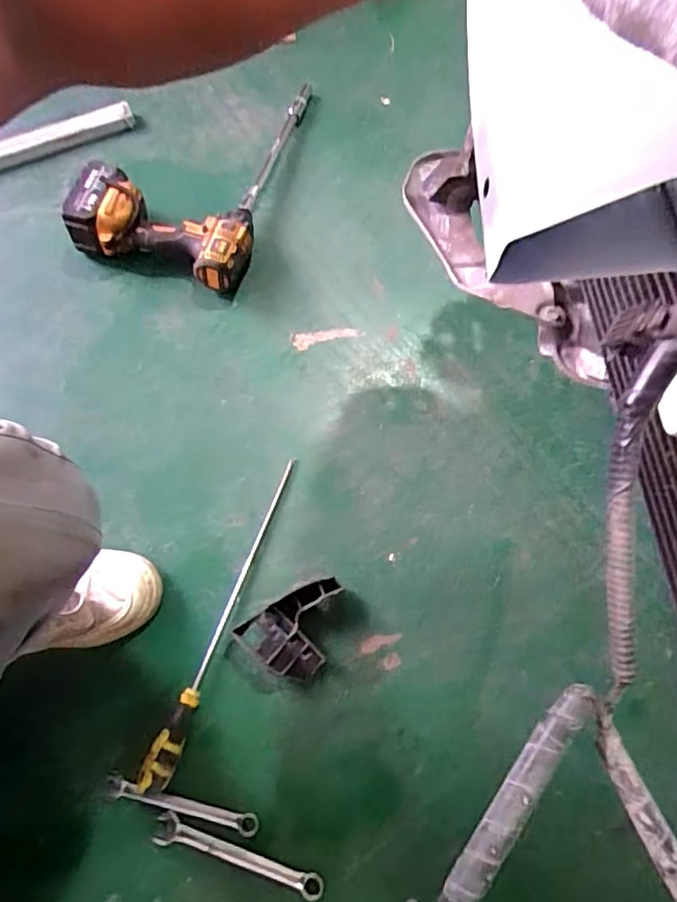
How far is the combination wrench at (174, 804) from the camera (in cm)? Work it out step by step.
Opposite edges: (108, 783), (258, 828)
Physical size across the view: about 16.3 cm
Size in the image = sqrt((258 - 108)^2 + (828 - 783)^2) = 157 px
Focal length: about 570 px
Depth = focal length * physical size / size in the image = 570 * 16.3 / 157 = 59.2 cm
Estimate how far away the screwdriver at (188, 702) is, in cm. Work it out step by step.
Opposite edges: (296, 463), (138, 790)
Physical size across the view: about 41.5 cm
Size in the image = sqrt((296 - 138)^2 + (790 - 463)^2) = 363 px
Depth = focal length * physical size / size in the image = 570 * 41.5 / 363 = 65.2 cm
